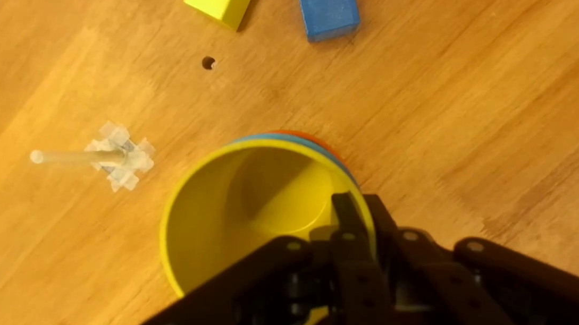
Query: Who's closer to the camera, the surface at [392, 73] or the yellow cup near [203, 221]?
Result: the yellow cup near [203, 221]
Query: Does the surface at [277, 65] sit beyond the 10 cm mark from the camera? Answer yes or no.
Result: yes
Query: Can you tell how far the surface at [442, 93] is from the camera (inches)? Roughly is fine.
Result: 11 in
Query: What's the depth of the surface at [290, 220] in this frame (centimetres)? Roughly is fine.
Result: 22 cm
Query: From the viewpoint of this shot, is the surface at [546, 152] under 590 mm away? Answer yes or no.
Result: yes
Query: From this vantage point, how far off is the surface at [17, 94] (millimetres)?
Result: 300 mm
